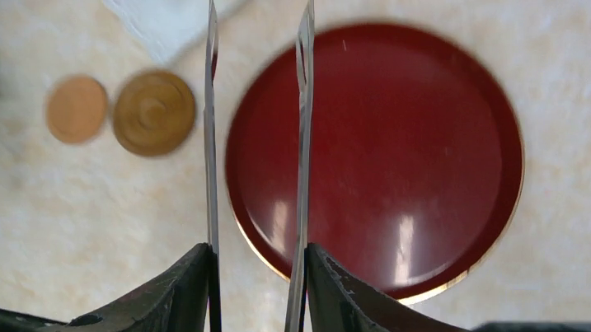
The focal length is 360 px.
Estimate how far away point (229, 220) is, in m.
0.418
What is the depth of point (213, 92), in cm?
43.0
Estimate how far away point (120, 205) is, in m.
0.443
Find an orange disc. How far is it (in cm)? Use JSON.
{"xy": [77, 102], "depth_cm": 45.6}
